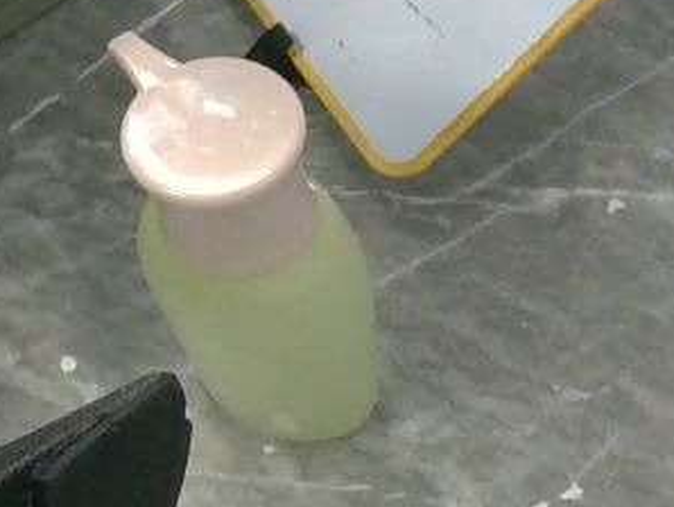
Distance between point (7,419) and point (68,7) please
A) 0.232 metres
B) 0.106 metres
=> A
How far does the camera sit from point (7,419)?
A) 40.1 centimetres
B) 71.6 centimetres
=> A
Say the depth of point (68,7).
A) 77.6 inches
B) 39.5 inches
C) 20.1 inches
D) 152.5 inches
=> C
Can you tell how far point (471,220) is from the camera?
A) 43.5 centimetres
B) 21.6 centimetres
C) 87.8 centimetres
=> A
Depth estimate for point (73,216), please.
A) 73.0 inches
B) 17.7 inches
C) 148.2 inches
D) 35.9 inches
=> B
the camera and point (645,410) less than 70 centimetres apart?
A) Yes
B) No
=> A
